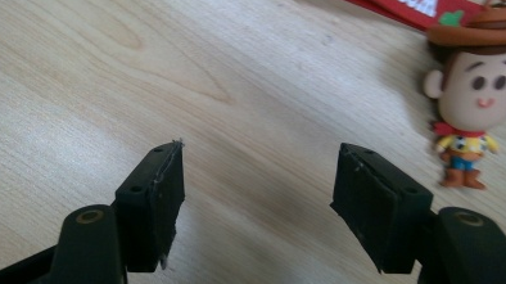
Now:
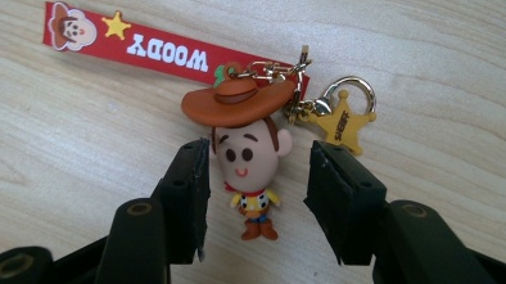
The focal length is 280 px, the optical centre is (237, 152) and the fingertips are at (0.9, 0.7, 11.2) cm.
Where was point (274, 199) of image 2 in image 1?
[494, 145]
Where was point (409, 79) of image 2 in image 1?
out of view
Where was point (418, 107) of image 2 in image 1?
out of view
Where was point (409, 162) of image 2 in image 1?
out of view
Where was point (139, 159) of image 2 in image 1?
[347, 94]
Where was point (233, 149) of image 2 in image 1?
[484, 76]
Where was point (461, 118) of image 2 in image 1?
out of view
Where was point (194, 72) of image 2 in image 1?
[420, 16]
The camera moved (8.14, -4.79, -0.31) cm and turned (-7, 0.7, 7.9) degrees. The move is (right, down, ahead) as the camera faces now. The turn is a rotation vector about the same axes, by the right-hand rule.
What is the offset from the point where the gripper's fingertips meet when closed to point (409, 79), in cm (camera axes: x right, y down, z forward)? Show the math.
In image 1: out of view, so can't triangulate
Depth ≈ 12.5 cm
Right of the camera = (x - centre x) × depth / focal length = (409 - 237) × 12.5 / 280 = 7.7 cm
Down from the camera = (y - centre y) × depth / focal length = (79 - 152) × 12.5 / 280 = -3.3 cm
From the fingertips = (right, down, depth) - fingertips = (7.7, -3.3, 12.5) - (0.9, 0.7, 11.2) = (6.8, -4.0, 1.3) cm
Between the fingers? no
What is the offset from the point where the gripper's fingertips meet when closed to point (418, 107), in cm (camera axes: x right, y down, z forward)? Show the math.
In image 1: out of view, so can't triangulate
Depth ≈ 12.6 cm
Right of the camera = (x - centre x) × depth / focal length = (418 - 237) × 12.6 / 280 = 8.1 cm
Down from the camera = (y - centre y) × depth / focal length = (107 - 152) × 12.6 / 280 = -2.0 cm
From the fingertips = (right, down, depth) - fingertips = (8.1, -2.0, 12.6) - (0.9, 0.7, 11.2) = (7.2, -2.7, 1.4) cm
Between the fingers? no
